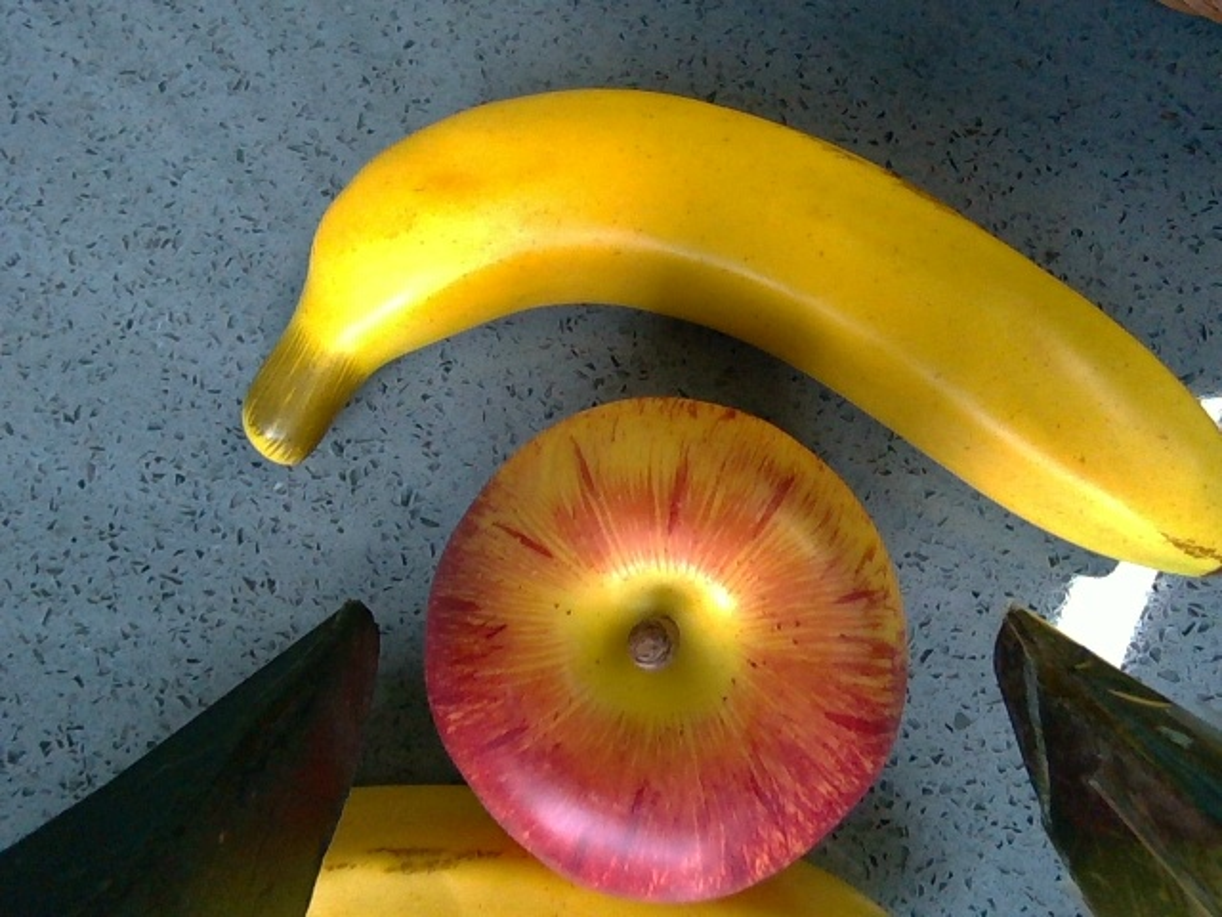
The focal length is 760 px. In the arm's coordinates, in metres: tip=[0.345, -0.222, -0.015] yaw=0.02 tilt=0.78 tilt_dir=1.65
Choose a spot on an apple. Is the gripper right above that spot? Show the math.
Apple: pixel (669, 648)
Going straight down, the gripper lands at: (676, 630)
Gap right in the picture: about -0.001 m
Gap up in the picture: about -0.003 m
Picture right, in the arm's axes = (cos(yaw), sin(yaw)) = (cos(0.02), sin(0.02)) = (1.000, 0.020)
Picture up, in the arm's axes = (-sin(yaw), cos(yaw)) = (-0.020, 1.000)
Move = gap right * picture right + gap up * picture up = -0.001 * (1.000, 0.020) + (-0.003) * (-0.020, 1.000) = (-0.001, -0.003) m
Target = tip + move = (0.345, -0.222) + (-0.001, -0.003) = (0.344, -0.225) m
Distance to move = sqrt((-0.001)^2 + (-0.003)^2) = 0.003 m
Lined up (within 0.02 m)? 0.003 < 0.02, so yes
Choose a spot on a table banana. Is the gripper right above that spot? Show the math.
Table banana: pixel (711, 214)
Going straight down, the gripper lands at: (676, 630)
Gap right in the picture: about 0.007 m
Gap up in the picture: about 0.075 m
Picture right, in the arm's axes = (cos(yaw), sin(yaw)) = (cos(0.02), sin(0.02)) = (1.000, 0.020)
Picture up, in the arm's axes = (-sin(yaw), cos(yaw)) = (-0.020, 1.000)
Move = gap right * picture right + gap up * picture up = 0.007 * (1.000, 0.020) + 0.075 * (-0.020, 1.000) = (0.005, 0.075) m
Target = tip + move = (0.345, -0.222) + (0.005, 0.075) = (0.350, -0.147) m
Distance to move = sqrt(0.005^2 + 0.075^2) = 0.075 m
Lined up (within 0.02 m)? 0.075 >= 0.02, so no
